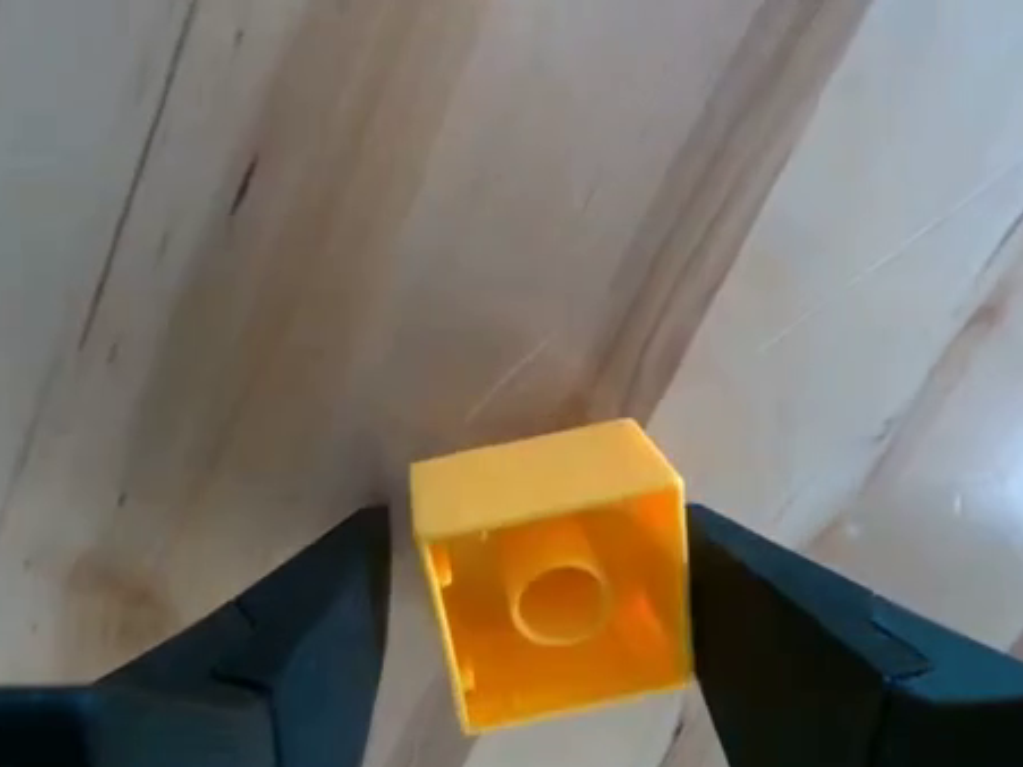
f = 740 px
- the yellow-orange block real width: 31 mm.
- the yellow-orange block depth value: 86 mm.
